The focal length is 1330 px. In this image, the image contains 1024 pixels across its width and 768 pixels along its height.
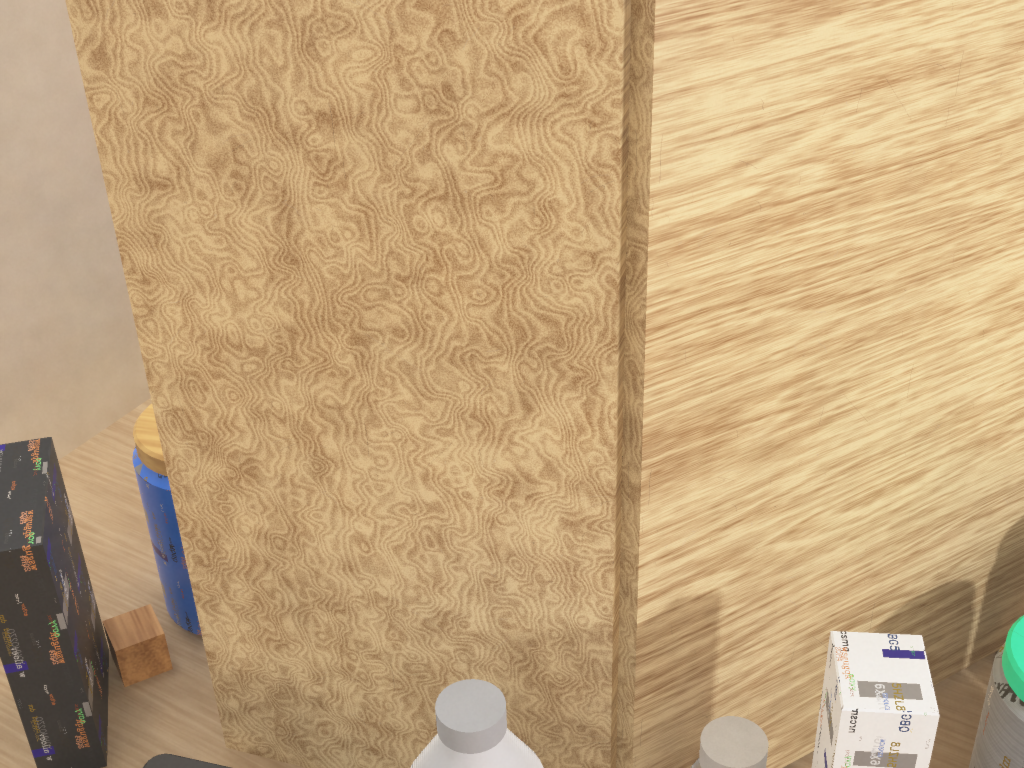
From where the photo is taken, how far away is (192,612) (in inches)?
32.25

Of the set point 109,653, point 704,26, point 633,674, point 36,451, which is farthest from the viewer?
point 109,653

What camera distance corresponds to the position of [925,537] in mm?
698

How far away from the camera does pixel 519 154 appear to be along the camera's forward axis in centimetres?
49.7

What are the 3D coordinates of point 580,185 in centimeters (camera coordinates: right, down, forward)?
(2.5, -7.4, 49.5)

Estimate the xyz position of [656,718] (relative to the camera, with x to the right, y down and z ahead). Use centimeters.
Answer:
(7.0, 16.2, 64.6)

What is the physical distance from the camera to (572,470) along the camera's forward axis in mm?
570

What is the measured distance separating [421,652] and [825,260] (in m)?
0.277

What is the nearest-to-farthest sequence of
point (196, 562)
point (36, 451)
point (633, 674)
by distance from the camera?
point (633, 674) → point (196, 562) → point (36, 451)

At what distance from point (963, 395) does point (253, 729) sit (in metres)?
0.420

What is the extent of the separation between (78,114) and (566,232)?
665 millimetres

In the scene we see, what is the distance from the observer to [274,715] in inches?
28.72

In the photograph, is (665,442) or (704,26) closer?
(704,26)

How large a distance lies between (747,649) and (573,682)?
90mm

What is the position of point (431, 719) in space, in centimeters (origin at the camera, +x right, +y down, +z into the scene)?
(-4.2, 17.3, 68.8)

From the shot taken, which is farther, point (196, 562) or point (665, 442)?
point (196, 562)

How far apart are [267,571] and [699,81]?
1.108ft

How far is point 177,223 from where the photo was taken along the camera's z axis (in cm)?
56.7

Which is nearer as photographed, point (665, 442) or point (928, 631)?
point (665, 442)

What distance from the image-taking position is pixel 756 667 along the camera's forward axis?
67.1 cm

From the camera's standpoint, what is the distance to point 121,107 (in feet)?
1.783

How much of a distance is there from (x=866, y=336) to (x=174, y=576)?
0.444 metres

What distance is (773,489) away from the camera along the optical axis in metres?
0.609
